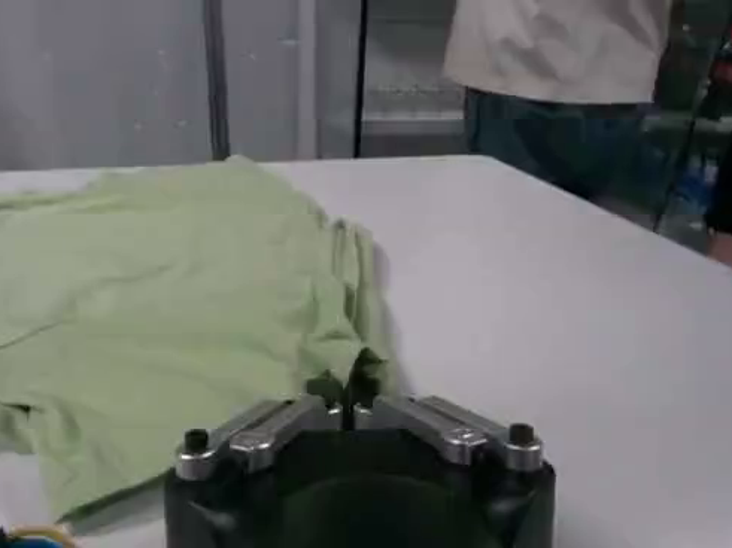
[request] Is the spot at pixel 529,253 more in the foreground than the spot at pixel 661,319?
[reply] No.
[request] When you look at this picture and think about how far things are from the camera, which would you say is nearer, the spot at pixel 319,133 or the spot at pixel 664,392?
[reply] spot at pixel 664,392
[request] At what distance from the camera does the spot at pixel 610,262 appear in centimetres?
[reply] 36.5
